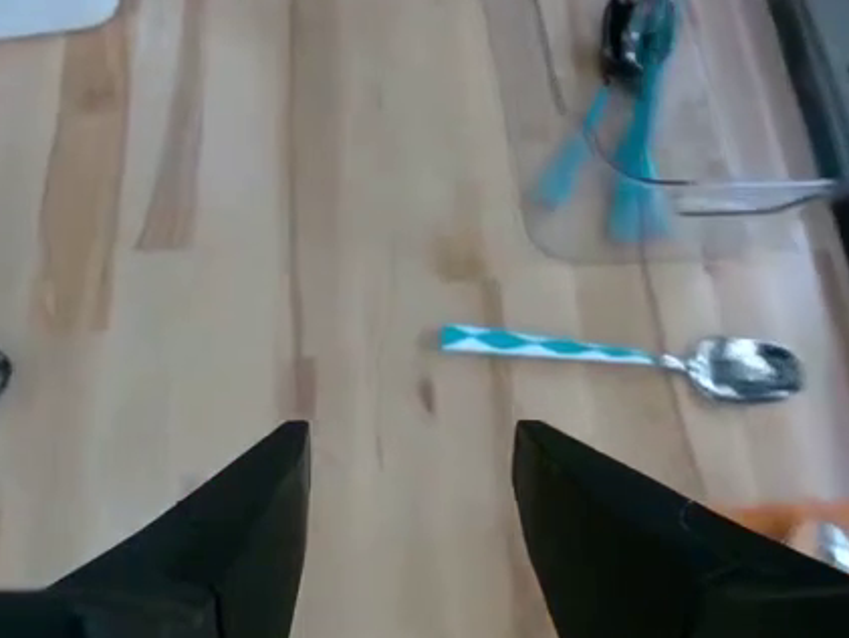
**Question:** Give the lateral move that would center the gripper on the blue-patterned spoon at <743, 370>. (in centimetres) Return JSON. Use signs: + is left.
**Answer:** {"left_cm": -19.7}

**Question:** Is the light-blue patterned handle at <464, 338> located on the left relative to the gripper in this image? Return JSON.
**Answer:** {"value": false}

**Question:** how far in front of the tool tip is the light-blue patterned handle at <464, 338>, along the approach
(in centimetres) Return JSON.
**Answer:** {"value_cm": 24.1}

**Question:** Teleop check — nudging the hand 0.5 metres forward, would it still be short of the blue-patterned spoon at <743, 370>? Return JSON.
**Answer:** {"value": false}

